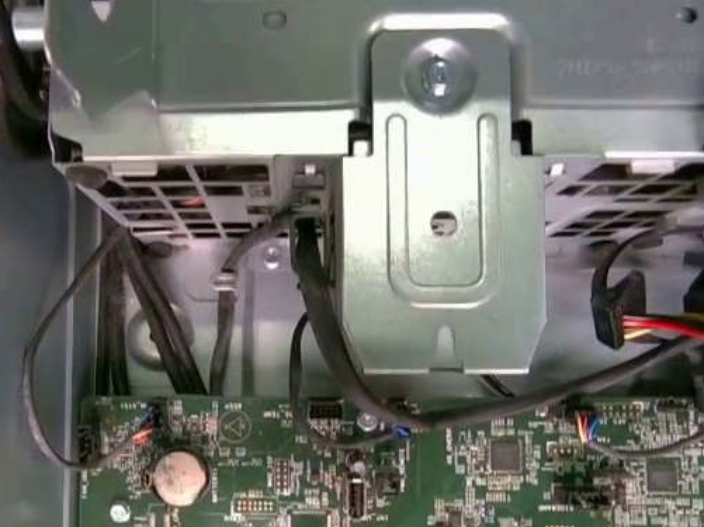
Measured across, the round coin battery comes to 2.0 cm.
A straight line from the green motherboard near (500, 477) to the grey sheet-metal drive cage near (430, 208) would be 12.3 cm long.
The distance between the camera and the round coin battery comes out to 20.6 cm.
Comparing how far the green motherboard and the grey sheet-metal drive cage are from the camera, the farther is the green motherboard.
